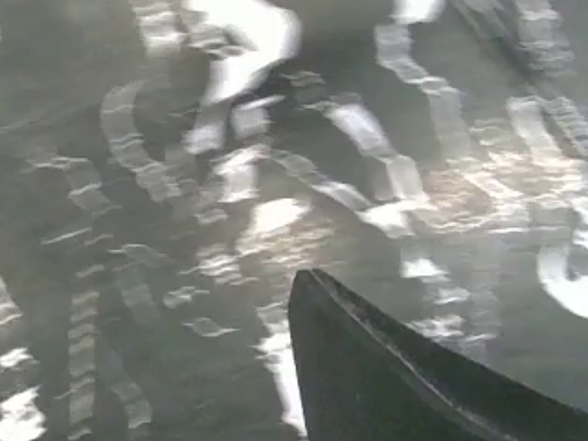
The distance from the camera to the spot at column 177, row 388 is 11.4 inches.
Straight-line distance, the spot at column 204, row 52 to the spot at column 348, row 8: 1.8 inches.
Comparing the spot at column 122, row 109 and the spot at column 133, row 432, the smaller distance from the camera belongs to the spot at column 122, row 109.
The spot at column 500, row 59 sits 9.7 inches from the camera.
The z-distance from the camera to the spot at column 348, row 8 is 9.5 inches.
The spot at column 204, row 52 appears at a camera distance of 9.7 inches.
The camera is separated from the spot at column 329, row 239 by 10.5 inches.
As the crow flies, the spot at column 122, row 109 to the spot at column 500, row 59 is 4.5 inches.
